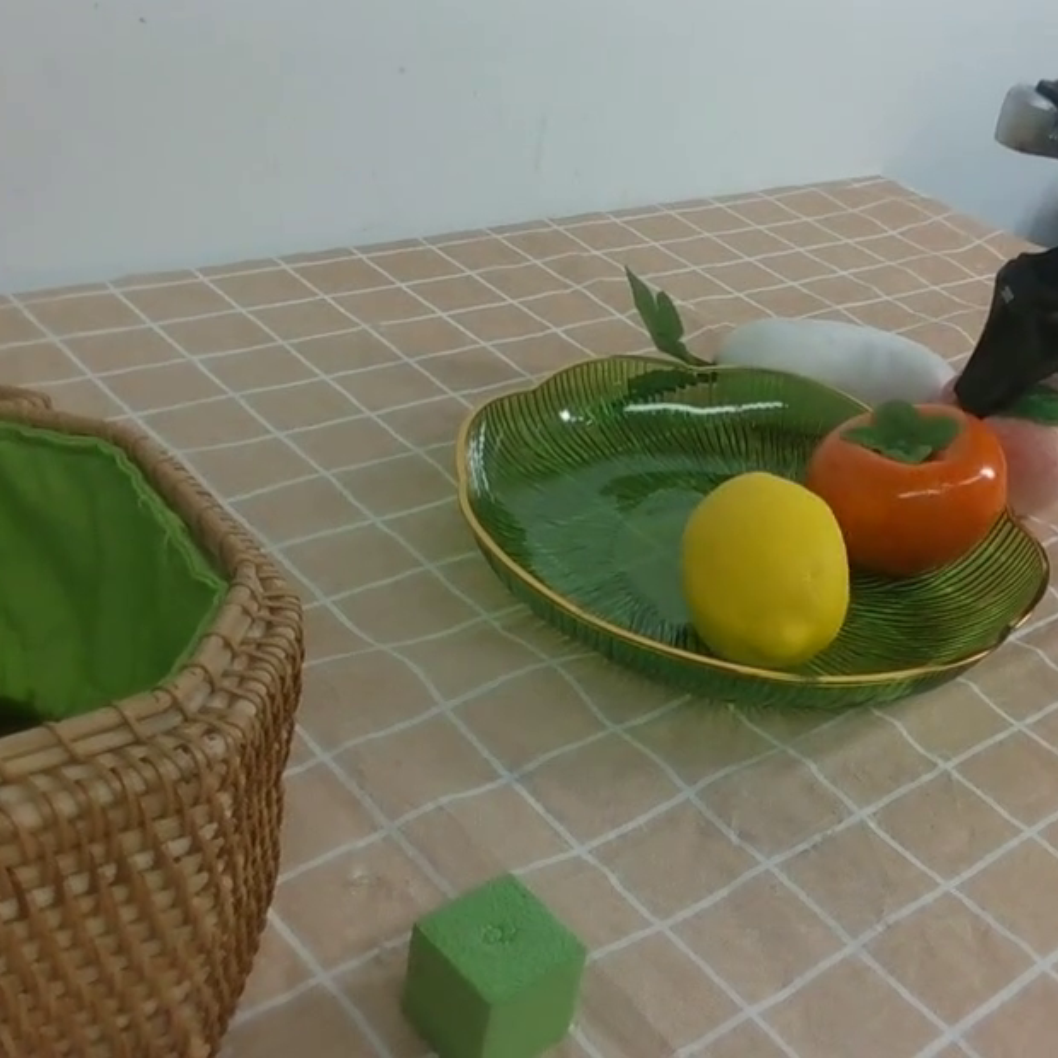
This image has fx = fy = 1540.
Is the lemon @ (760, 540)'s width under 100mm?
Answer: Yes.
What is the distance between the camera and the lemon @ (760, 540)? No need to be exact.
Answer: Approx. 562mm.
